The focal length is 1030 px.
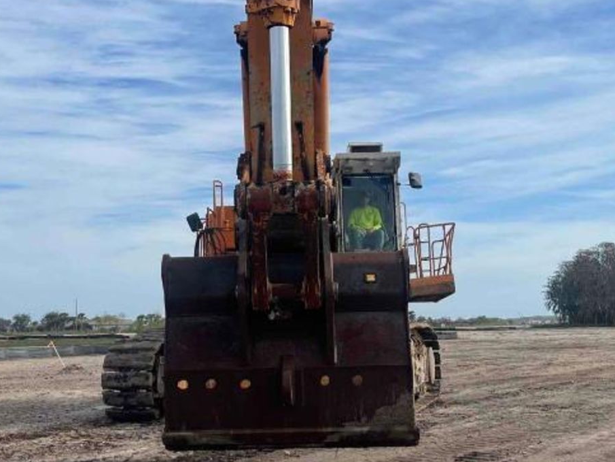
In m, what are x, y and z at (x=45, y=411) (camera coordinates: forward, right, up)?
(17.29, -4.40, -3.03)

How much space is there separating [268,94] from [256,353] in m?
2.58

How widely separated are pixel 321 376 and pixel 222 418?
0.87 meters

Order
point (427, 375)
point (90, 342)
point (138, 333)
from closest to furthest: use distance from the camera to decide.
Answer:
point (427, 375) < point (138, 333) < point (90, 342)

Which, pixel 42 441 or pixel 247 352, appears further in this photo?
pixel 42 441

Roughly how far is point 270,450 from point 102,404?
8737 millimetres

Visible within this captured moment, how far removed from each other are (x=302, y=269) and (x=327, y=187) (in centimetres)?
74

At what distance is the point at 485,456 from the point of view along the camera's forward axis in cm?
1096

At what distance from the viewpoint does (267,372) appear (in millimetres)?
8433

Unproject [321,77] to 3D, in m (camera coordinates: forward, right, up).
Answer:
(10.63, 0.15, 1.60)

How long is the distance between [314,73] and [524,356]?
86.4 feet

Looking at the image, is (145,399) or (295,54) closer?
(295,54)

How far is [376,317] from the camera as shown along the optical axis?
8579mm

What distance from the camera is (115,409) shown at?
14.6 metres

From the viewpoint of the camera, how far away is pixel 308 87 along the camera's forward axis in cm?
997

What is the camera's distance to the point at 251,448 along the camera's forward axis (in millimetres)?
8520

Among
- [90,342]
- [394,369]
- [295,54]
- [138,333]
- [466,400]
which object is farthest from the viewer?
[90,342]

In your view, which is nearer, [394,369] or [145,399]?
[394,369]

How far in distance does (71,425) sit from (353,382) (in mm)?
7522

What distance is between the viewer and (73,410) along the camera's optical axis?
17.3 meters

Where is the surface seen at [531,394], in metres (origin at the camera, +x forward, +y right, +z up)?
(18.97, 4.06, -2.96)

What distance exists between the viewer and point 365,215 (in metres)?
14.4

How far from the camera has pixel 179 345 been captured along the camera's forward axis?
8.51 m
